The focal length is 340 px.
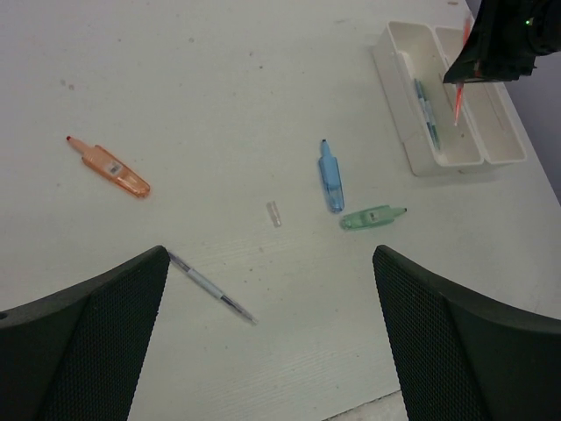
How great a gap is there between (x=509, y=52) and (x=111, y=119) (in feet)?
1.587

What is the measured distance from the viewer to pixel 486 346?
0.068 meters

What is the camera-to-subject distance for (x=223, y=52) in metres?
0.512

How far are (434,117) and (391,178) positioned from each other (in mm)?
159

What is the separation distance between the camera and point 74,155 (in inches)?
15.70

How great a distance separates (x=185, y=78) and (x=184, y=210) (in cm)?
19.5

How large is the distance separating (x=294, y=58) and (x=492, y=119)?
0.368m

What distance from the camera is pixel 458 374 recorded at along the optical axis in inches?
3.10

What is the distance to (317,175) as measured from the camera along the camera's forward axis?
1.619ft

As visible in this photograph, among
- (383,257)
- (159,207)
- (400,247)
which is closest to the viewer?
(383,257)

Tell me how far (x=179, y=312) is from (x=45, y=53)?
36.5cm

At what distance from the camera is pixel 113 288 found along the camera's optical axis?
0.333 feet

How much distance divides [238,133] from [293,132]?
0.082m

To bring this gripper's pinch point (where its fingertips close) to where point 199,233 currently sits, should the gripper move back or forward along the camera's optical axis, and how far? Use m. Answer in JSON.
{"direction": "forward", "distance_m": 0.268}

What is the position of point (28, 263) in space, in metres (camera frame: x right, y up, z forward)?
(-0.268, -0.052, 0.351)

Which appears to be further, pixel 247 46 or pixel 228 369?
pixel 247 46

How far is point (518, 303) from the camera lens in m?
0.534

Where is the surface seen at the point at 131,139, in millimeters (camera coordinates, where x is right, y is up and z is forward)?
(-194, 93, 427)

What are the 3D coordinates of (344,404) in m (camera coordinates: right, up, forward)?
(0.070, -0.228, 0.404)

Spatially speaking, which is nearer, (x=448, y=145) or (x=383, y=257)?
(x=383, y=257)

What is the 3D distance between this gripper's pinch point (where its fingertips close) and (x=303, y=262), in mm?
302

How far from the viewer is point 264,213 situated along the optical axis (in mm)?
450

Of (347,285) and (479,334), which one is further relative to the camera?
(347,285)

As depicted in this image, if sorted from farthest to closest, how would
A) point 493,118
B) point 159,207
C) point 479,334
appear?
point 493,118, point 159,207, point 479,334

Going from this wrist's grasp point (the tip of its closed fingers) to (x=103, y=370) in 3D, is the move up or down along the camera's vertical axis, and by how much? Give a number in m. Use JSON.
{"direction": "down", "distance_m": 0.020}

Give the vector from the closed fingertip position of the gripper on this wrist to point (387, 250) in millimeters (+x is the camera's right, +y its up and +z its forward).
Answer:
(49, 10, -13)

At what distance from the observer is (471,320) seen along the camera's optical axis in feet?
0.242
